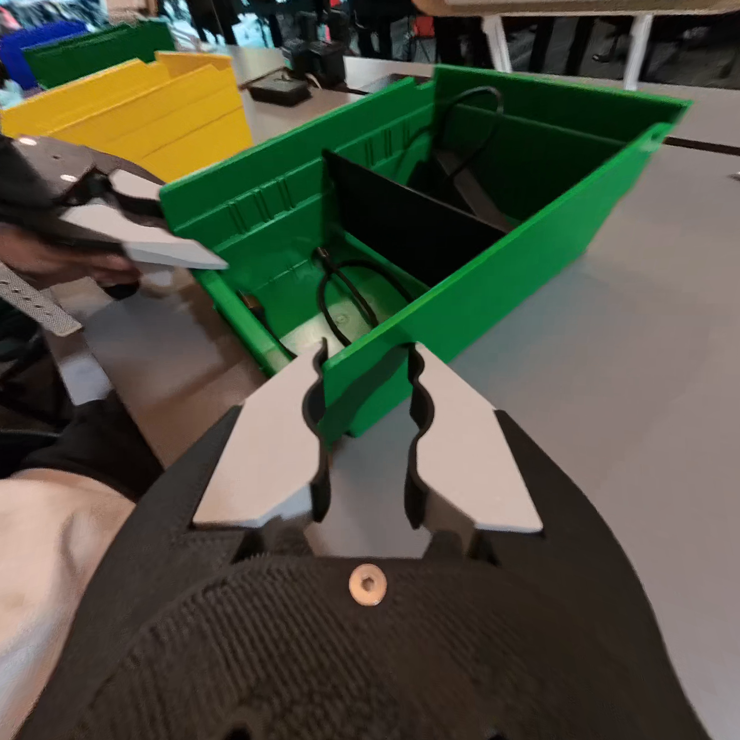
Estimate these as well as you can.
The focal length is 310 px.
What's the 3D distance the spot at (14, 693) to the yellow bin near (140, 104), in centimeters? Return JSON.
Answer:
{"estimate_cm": 53.0}
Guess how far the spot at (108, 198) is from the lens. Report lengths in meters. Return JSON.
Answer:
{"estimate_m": 0.249}
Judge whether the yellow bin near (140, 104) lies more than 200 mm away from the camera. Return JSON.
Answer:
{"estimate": true}
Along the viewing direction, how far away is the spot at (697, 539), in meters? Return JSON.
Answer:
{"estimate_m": 0.154}
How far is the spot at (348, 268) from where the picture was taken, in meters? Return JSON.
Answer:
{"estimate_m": 0.291}
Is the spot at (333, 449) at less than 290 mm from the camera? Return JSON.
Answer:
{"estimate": true}
